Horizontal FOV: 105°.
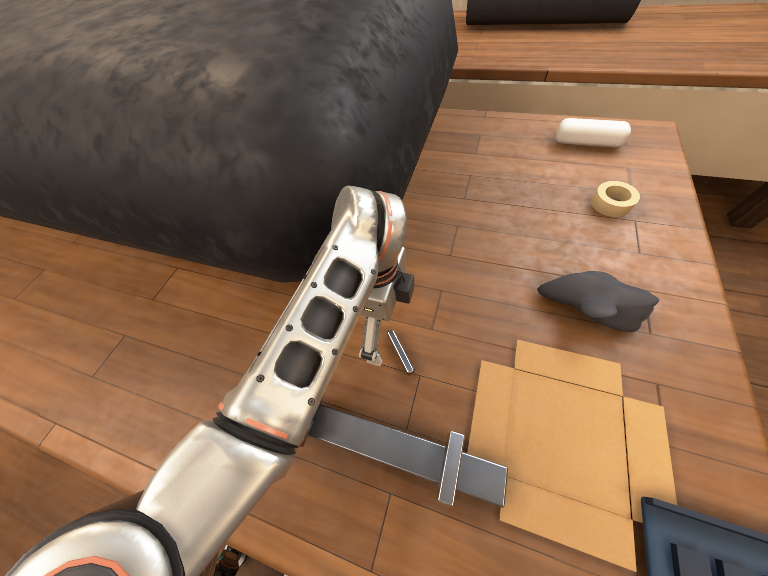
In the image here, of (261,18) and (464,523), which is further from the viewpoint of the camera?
(261,18)

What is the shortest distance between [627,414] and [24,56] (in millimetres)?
1242

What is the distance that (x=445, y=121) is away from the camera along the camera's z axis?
1011 millimetres

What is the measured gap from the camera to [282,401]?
226 mm

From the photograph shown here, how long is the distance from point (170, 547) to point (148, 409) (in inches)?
22.03

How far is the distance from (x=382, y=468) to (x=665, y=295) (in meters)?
0.660

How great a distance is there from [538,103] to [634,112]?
398 mm

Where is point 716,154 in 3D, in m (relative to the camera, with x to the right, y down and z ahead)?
(1.505, -0.604, 1.337)

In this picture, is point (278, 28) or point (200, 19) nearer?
point (278, 28)

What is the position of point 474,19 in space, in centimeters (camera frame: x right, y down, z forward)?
(46.8, -138.9, 152.9)

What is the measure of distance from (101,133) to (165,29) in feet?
0.780

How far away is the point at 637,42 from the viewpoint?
1.320m

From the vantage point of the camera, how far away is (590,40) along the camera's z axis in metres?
1.375

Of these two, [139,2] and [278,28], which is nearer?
[278,28]

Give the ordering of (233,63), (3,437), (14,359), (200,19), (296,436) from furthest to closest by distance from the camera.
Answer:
(3,437) → (14,359) → (200,19) → (233,63) → (296,436)

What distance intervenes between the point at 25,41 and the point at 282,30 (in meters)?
0.568

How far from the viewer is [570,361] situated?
21.82 inches

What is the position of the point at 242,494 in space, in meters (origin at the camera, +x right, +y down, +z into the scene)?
(-0.094, 0.137, 0.195)

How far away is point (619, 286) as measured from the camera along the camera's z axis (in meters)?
0.548

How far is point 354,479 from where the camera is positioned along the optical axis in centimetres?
50.1

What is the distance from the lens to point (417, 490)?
48.4 cm

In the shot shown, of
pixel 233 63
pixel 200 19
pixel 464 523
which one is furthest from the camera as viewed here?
pixel 200 19

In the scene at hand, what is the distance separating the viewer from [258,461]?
0.204 m
